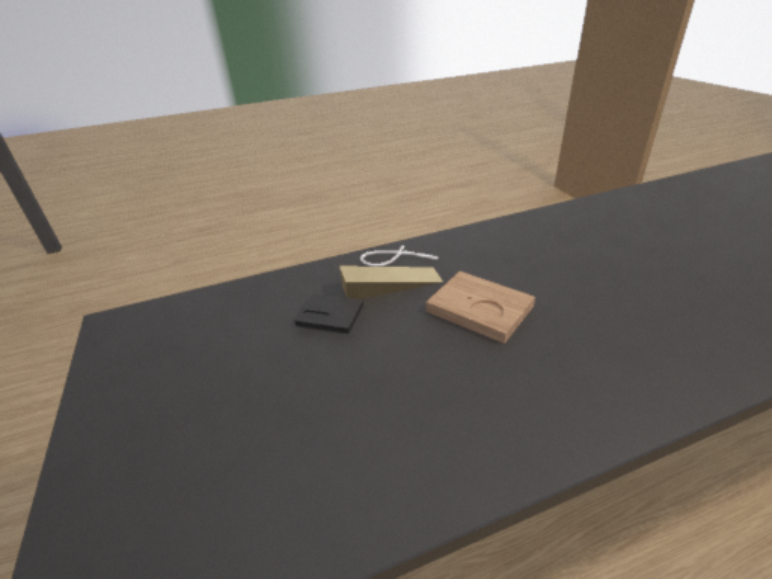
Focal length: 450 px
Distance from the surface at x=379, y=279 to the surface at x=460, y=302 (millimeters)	146
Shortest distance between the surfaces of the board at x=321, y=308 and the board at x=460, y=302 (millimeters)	107
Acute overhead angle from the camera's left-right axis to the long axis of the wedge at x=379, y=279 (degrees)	16
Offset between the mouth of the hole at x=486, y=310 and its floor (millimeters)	6
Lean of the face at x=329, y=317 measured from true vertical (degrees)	86
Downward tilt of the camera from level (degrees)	36
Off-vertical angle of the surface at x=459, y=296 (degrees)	90
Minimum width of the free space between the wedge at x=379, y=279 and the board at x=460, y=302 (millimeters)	21
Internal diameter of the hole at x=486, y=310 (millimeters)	52
